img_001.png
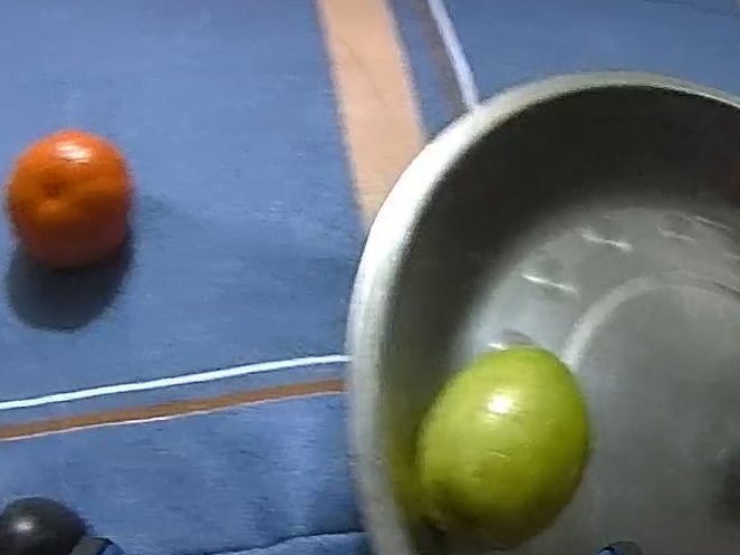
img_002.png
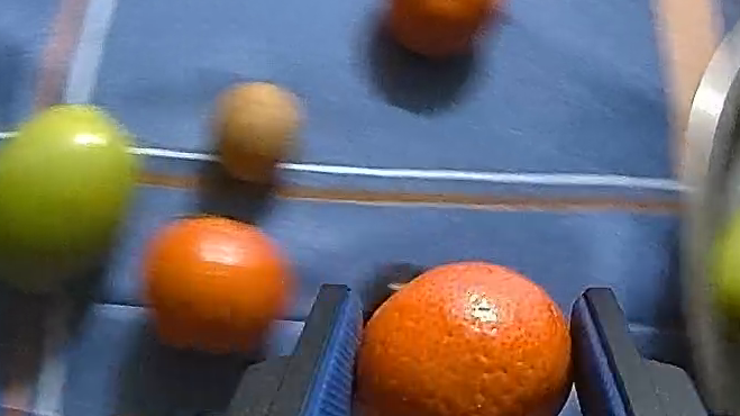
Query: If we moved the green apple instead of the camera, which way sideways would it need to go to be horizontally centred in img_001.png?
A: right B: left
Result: B
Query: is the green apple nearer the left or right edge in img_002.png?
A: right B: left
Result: B
